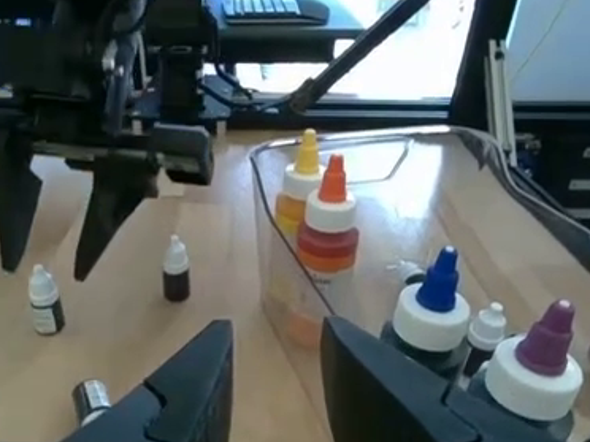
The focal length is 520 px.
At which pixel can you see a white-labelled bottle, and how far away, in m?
(45, 300), 0.302 m

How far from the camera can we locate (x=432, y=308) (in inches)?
8.89

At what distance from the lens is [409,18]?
0.646 metres

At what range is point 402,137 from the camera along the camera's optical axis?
682mm

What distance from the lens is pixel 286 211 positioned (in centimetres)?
32.4

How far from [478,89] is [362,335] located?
64.3 centimetres

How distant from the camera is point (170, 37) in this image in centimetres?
60.0

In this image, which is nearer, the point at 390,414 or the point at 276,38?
the point at 390,414

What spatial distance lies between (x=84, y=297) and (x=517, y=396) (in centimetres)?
27.9

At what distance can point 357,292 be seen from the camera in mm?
387

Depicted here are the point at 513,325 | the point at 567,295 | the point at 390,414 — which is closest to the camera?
the point at 390,414

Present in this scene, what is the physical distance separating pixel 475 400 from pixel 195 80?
629mm

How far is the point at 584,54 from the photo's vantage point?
2.396 ft

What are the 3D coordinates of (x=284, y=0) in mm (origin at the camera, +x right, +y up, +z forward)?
(-26, 447, 1078)

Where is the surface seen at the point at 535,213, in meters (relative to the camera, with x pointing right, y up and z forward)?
(0.224, 0.006, 0.526)

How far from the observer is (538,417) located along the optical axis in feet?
0.670

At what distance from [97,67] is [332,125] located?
1.494 feet

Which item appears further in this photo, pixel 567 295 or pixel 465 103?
pixel 465 103
